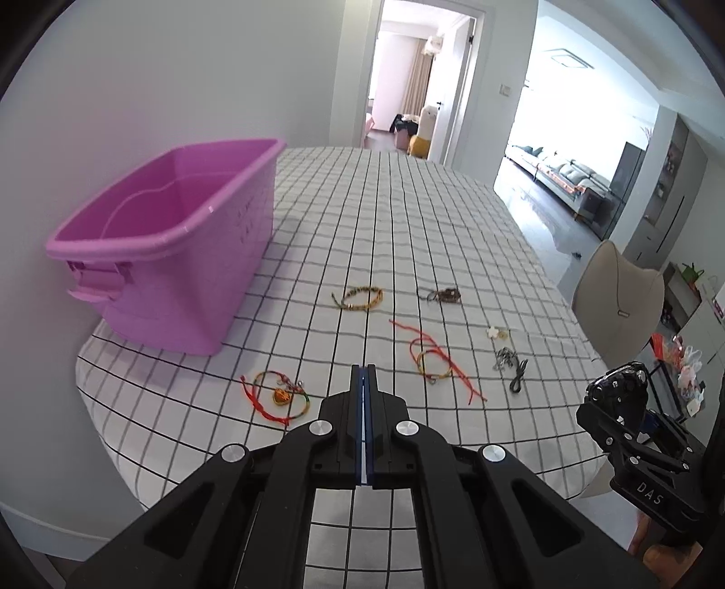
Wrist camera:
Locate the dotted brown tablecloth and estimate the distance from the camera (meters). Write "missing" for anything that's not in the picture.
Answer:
missing
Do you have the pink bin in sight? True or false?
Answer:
True
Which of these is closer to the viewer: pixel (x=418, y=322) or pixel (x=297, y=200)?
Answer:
Pixel (x=418, y=322)
